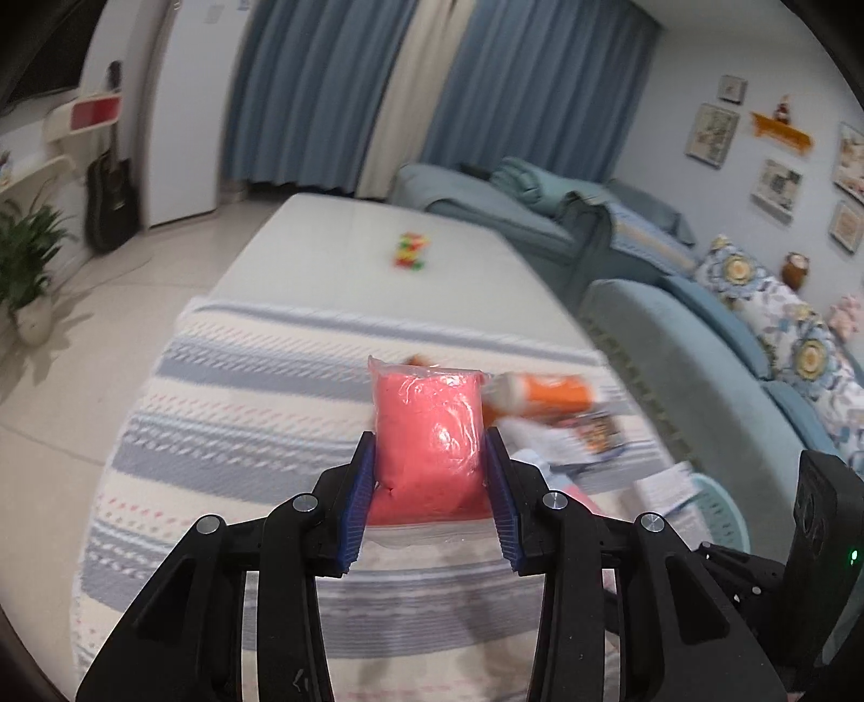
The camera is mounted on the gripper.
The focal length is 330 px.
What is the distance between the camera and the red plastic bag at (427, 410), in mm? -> 114
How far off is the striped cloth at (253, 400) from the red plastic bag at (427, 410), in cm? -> 25.7
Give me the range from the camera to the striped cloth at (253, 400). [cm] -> 29.8
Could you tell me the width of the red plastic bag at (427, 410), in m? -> 0.036
